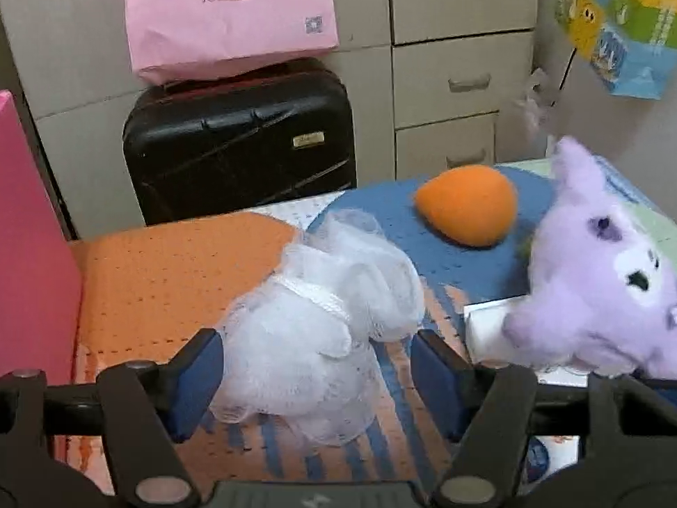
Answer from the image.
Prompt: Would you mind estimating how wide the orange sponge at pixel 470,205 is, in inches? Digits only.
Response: 1.8

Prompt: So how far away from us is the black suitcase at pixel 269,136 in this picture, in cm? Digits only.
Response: 75.1

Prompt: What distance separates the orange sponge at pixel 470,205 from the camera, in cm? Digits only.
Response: 24.3

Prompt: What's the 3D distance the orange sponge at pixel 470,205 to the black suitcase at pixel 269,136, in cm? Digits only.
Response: 53.9

